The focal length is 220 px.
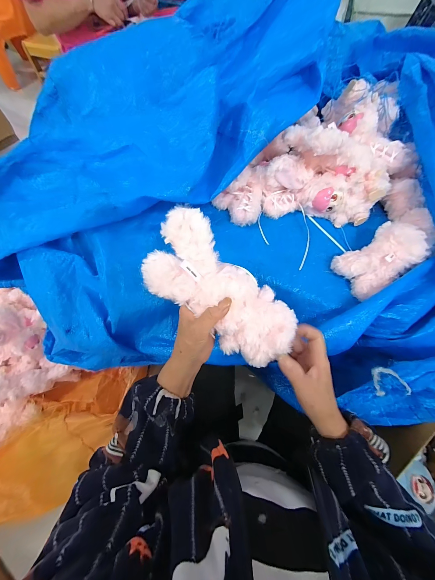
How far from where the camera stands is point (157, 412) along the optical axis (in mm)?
281

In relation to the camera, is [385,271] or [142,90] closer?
[385,271]

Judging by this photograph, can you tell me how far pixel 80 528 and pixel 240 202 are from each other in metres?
0.49

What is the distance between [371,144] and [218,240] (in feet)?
1.21

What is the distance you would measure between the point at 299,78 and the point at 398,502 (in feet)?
2.20

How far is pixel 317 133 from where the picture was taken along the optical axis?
0.36 metres

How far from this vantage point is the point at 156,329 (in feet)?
1.43

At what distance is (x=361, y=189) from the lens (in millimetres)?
419

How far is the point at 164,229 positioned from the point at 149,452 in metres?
0.28

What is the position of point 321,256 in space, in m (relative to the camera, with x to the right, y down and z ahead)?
(0.201, -0.065, 0.434)

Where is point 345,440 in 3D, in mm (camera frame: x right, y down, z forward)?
(158, 184, 276)

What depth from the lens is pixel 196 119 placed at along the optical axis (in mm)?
380

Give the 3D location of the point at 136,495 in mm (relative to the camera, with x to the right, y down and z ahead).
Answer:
(-84, 212, 232)

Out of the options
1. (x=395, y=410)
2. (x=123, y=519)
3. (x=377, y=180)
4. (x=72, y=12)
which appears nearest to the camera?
(x=123, y=519)

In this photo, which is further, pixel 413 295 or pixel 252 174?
pixel 252 174

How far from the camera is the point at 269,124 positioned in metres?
0.39

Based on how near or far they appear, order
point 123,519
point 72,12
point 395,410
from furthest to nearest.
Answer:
point 72,12
point 395,410
point 123,519

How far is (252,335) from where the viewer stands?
0.29 meters

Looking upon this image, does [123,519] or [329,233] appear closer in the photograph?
[123,519]

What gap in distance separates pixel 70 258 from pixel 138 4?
1.24 metres

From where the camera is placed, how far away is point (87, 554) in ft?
0.60

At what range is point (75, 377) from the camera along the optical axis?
760 mm

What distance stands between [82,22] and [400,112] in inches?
48.08
